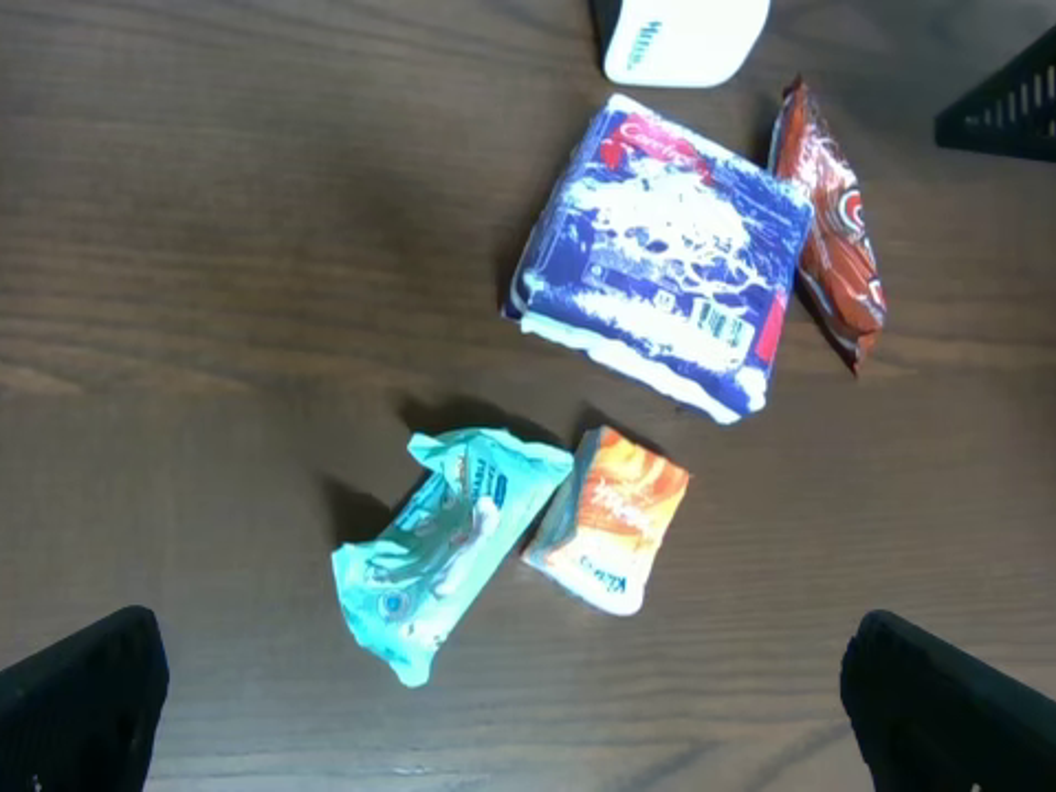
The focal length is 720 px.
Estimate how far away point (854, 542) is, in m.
0.38
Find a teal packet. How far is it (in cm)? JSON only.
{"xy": [414, 575], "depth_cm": 29.5}
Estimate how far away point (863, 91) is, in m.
0.47
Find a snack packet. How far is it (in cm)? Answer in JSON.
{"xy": [595, 546], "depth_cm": 31.8}
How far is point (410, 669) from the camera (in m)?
0.30
